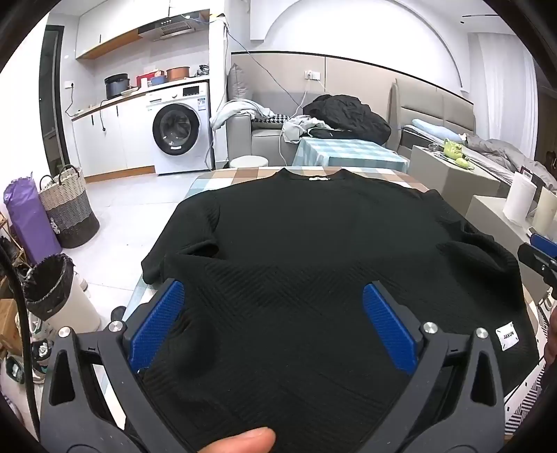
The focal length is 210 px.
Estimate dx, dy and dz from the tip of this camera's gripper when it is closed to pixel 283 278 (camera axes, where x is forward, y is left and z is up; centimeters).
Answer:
(16.0, -1.8, -4.3)

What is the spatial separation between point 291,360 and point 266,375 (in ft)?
0.111

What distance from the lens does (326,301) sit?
0.844ft

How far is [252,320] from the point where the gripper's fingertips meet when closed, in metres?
0.140

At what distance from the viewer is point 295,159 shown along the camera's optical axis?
1812 mm

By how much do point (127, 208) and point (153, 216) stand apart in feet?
1.242

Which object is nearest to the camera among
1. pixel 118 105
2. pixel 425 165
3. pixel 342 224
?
pixel 342 224

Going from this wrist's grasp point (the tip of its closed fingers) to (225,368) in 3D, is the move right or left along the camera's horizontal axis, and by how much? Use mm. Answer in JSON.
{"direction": "left", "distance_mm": 48}

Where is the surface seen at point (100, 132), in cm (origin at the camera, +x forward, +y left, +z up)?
(195.3, 216.7, 114.2)

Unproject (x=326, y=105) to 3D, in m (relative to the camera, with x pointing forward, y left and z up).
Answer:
(1.930, -0.571, 1.178)

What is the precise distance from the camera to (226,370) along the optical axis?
19.0cm

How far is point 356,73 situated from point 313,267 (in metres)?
3.278

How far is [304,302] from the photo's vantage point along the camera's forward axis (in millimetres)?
258

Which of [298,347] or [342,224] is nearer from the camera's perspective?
[298,347]

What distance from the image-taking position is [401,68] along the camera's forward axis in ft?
7.365

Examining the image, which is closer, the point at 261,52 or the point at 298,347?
the point at 298,347

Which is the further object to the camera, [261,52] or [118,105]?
[261,52]

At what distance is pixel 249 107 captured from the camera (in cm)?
177.0

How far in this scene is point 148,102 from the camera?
1.774 meters

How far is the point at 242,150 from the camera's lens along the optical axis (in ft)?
6.214

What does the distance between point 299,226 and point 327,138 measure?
5.223ft

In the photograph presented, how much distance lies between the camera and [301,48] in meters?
2.201

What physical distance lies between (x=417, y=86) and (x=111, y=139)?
4513 millimetres

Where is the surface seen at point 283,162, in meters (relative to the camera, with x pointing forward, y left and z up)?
(1.931, -0.125, 0.543)

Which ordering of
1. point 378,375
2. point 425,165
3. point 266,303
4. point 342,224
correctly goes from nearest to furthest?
point 378,375 → point 266,303 → point 342,224 → point 425,165

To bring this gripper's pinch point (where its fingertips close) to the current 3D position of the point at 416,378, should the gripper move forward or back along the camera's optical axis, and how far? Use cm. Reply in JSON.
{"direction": "back", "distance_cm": 9.0}

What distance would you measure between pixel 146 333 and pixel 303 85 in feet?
10.218
